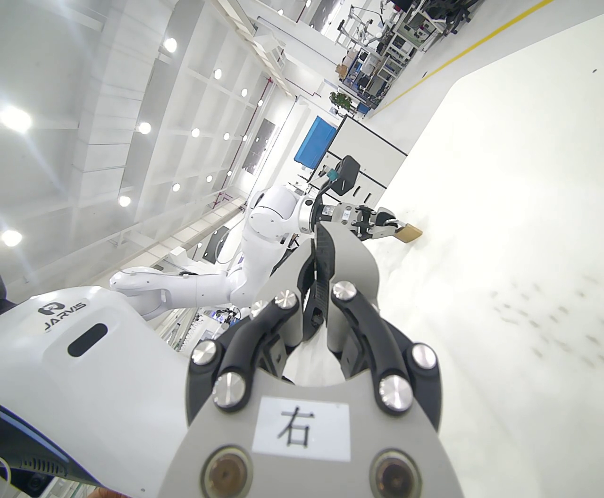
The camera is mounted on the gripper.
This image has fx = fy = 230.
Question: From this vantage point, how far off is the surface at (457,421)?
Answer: ~0.20 m

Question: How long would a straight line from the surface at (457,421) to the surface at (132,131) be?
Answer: ~4.62 m

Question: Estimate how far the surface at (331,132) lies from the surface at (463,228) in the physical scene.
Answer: ~2.03 m

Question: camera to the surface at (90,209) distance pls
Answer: ~3.31 m

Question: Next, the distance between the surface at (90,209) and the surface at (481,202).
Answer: ~4.81 m

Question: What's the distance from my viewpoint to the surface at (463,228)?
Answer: ~0.31 m

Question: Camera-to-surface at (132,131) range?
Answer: ~3.29 m

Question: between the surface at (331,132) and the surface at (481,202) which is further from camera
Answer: the surface at (331,132)

